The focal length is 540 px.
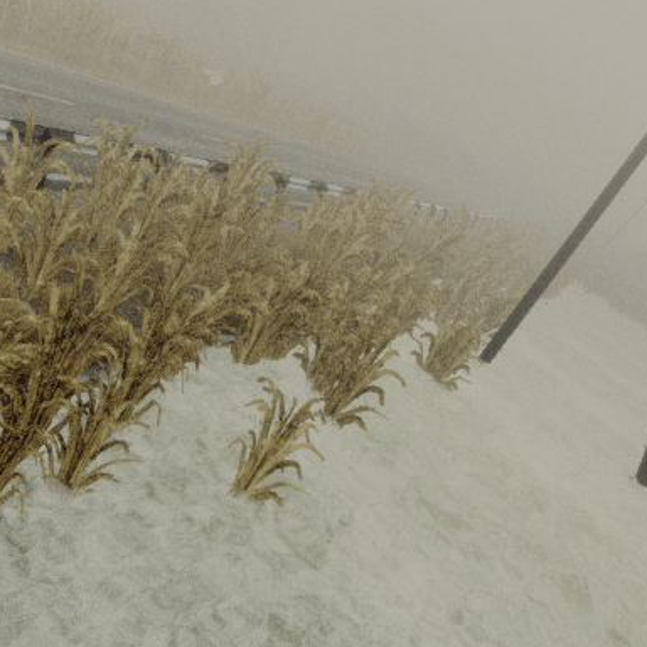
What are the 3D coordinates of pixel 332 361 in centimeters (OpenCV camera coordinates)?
(13, 49, 747)

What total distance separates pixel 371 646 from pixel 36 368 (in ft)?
12.4

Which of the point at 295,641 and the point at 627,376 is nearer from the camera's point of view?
the point at 295,641

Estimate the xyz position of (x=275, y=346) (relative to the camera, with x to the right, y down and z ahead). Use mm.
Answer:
(-636, 269, 7188)

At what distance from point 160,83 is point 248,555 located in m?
21.3

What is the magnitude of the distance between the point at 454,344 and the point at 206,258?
462cm

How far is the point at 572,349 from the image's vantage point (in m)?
20.4

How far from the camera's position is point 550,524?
332 inches

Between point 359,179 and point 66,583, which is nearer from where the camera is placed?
point 66,583

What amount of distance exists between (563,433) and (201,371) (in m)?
8.81

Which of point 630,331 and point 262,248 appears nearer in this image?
point 262,248

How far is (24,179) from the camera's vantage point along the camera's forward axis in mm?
5895

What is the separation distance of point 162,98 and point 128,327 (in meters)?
16.7

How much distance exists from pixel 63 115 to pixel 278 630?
10379mm

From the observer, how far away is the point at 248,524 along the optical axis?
548 centimetres

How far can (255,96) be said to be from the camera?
25.3m

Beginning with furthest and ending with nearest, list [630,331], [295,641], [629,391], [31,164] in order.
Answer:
[630,331] → [629,391] → [31,164] → [295,641]

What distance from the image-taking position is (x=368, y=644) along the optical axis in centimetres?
506

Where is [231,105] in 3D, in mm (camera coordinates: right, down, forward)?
(-4365, -10448, 24996)

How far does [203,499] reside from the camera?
17.9ft

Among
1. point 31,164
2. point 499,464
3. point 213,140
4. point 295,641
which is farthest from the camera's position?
point 213,140
